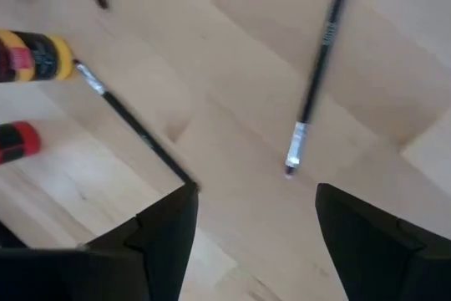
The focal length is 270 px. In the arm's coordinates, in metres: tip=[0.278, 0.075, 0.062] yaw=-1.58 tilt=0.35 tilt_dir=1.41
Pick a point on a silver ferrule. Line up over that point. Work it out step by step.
Silver ferrule: at (299, 134)
Where the gripper would land: (290, 143)
Error right in the image ≈ 0.005 m
Error up in the image ≈ 0.007 m
Image right, in the arm's axes = (cos(yaw), sin(yaw)) = (cos(-1.58), sin(-1.58)) = (-0.009, -1.000)
Image up, in the arm's axes = (-sin(yaw), cos(yaw)) = (1.000, -0.009)
Move = error right × image right + error up × image up = 0.005 × (-0.009, -1.000) + 0.007 × (1.000, -0.009) = (0.007, -0.005) m
Goal = tip + move = (0.278, 0.075) + (0.007, -0.005) = (0.285, 0.070) m
Distance to move = √(0.007² + (-0.005)²) = 0.009 m
Lined up to begin with (within 0.02 m)? 0.009 < 0.02, so yes
